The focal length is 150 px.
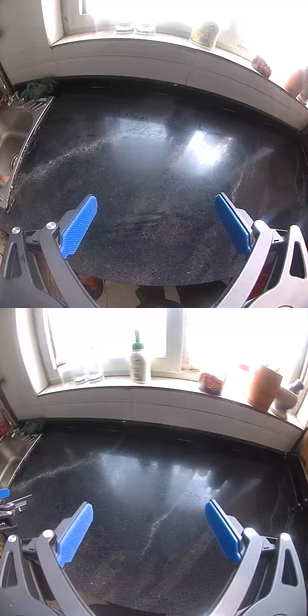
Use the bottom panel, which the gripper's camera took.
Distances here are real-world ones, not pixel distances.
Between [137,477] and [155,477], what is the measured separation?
0.166 feet

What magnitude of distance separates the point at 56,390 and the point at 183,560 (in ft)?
2.29

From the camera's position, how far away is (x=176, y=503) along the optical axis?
13.95 inches

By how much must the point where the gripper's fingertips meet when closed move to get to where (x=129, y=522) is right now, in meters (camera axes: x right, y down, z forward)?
(-0.055, 0.106, 0.193)

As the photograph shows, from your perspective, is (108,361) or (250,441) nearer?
(108,361)

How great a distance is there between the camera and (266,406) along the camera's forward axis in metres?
0.32

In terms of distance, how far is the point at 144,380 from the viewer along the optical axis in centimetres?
38.3

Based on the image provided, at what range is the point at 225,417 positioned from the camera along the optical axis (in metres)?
0.40

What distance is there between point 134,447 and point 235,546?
0.43 m

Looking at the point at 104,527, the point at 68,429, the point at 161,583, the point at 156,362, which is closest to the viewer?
the point at 161,583

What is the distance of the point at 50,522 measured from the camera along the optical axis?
300 mm

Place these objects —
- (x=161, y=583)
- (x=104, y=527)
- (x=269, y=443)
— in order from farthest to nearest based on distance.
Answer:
(x=269, y=443), (x=104, y=527), (x=161, y=583)

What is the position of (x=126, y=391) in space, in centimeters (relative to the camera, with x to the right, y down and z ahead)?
(-8.4, -21.8, 40.3)

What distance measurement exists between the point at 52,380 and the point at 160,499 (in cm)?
68.0

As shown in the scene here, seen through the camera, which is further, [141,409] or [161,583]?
[141,409]

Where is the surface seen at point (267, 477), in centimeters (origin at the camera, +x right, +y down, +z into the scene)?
(40.6, 5.4, 39.8)

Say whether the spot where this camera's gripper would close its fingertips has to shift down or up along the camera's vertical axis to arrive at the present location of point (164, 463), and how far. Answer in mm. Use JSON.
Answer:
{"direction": "up", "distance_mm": 34}

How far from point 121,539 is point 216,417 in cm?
43.2

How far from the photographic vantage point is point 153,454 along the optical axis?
0.45 meters

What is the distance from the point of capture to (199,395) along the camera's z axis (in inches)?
14.56

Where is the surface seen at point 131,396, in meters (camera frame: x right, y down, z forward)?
(-0.068, -0.204, 0.415)

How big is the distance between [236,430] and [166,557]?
1.422ft

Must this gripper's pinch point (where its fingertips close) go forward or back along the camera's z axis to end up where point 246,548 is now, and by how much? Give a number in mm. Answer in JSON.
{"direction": "back", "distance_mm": 72}

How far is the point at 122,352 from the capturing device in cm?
37.9

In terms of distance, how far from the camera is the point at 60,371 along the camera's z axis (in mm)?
379

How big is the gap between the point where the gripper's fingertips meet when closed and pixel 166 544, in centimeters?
22.2
